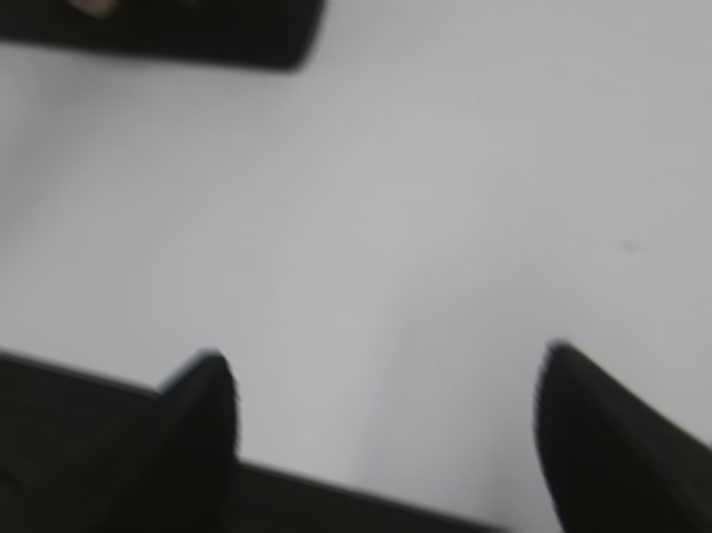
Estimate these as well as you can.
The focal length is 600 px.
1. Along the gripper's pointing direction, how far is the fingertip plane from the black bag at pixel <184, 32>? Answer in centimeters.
Approx. 36.2cm.
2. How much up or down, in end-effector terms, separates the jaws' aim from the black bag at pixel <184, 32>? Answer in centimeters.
Looks like 5.0cm up.
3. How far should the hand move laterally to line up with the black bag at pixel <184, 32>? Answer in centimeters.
Should be 13.7cm left.
